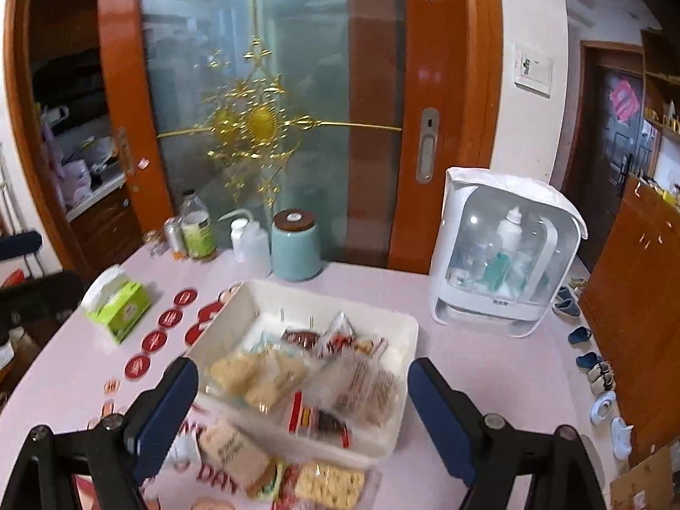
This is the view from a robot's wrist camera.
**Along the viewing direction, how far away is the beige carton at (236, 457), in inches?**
13.5 in

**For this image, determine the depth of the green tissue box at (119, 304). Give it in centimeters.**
52.4 cm

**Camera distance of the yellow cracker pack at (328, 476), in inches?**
12.4 in

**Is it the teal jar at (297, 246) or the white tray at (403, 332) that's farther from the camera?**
The teal jar

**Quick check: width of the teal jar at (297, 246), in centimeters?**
10.6 cm

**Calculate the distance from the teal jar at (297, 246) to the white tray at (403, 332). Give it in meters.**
0.278 m

